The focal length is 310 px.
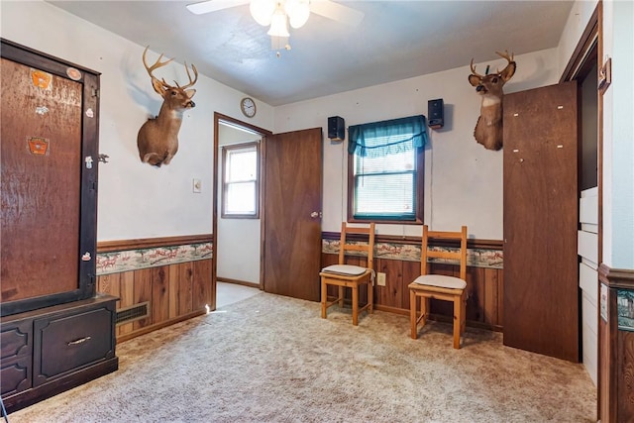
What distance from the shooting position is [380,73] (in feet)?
10.7

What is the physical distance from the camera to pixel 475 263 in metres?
2.99

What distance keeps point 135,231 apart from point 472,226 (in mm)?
3085

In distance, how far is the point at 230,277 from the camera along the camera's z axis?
15.9ft

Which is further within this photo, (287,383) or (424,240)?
(424,240)

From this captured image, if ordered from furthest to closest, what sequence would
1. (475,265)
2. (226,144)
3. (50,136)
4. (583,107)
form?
1. (226,144)
2. (475,265)
3. (583,107)
4. (50,136)

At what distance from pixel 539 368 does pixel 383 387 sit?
3.80 ft

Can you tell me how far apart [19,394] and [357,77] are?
3561 millimetres

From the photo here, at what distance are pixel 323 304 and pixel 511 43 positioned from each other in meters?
2.89

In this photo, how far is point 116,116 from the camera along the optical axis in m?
2.57

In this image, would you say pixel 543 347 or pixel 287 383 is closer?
pixel 287 383

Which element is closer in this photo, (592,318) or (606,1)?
(606,1)

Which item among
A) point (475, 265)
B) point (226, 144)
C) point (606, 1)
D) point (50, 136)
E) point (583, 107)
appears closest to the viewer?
point (606, 1)

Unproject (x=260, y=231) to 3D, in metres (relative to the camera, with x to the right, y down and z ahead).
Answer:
(-0.83, 0.29, 4.52)

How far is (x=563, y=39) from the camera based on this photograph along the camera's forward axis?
8.14 feet

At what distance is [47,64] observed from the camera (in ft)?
5.95

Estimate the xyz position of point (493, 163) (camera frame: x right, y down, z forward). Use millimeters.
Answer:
(1658, -446, 2926)

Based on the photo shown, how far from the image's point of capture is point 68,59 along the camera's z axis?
2301mm

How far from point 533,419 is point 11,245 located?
9.66 feet

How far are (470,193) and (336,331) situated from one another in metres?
1.83

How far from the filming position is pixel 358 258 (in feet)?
12.0

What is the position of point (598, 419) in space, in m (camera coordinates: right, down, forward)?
(1.42, 1.05, 1.57)

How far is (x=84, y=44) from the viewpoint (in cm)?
238
